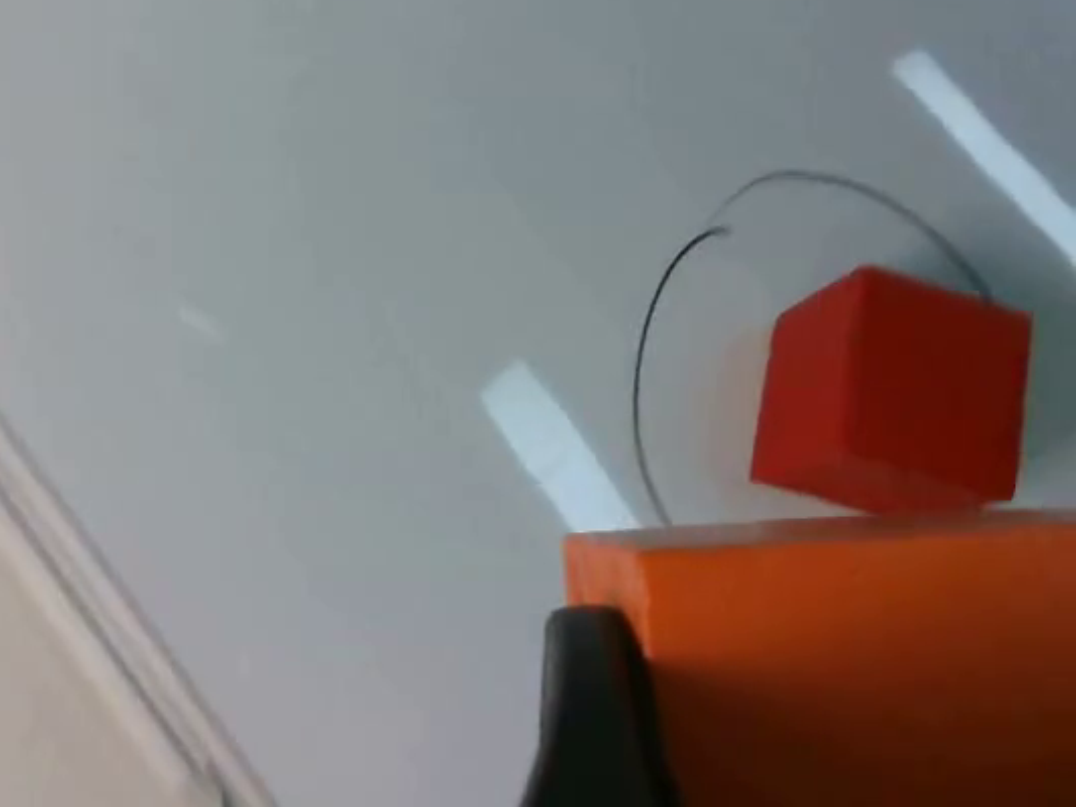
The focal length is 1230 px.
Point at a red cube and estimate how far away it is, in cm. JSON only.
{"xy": [891, 386], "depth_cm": 31.3}
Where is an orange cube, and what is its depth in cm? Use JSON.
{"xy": [834, 656], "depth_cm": 10.5}
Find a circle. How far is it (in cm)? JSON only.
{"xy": [651, 346], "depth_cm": 36.4}
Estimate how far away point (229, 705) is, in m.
0.321
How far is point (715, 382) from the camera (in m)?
0.365
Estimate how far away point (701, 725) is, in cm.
10.6
